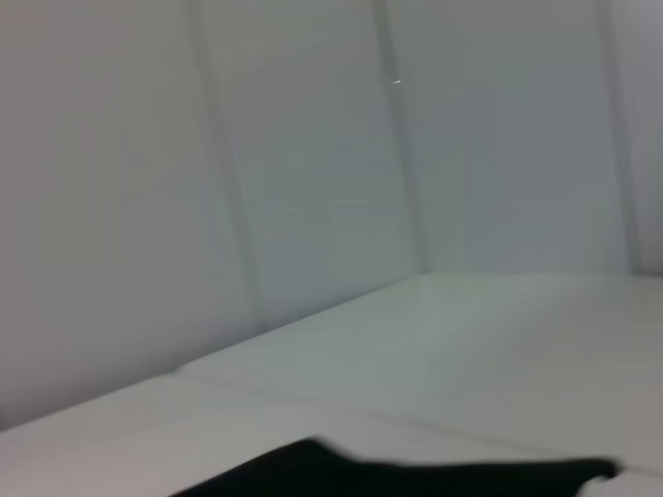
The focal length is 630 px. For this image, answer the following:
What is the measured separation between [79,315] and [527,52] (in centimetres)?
77.5

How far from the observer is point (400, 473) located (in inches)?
17.94

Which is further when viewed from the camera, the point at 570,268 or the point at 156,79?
the point at 570,268

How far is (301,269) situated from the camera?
1.040 m

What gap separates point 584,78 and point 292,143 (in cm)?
45.9

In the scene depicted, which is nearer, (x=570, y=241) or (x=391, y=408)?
(x=391, y=408)

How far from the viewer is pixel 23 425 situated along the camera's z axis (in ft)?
2.353

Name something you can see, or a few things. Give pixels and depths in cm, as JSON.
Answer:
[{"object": "black shirt", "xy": [395, 477], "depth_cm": 44.9}]

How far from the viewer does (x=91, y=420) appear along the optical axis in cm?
69.4

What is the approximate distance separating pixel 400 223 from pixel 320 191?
199 millimetres

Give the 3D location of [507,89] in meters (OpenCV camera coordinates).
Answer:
(0.282, -0.268, 1.052)

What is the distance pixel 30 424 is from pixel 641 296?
0.783 m

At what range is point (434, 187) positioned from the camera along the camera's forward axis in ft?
3.983

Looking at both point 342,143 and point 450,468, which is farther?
point 342,143

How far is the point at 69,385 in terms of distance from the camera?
0.808 m

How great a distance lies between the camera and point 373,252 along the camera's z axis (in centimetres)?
114.1

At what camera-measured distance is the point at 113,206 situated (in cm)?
83.8

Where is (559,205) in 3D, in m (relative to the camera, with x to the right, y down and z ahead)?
(0.367, -0.074, 1.043)
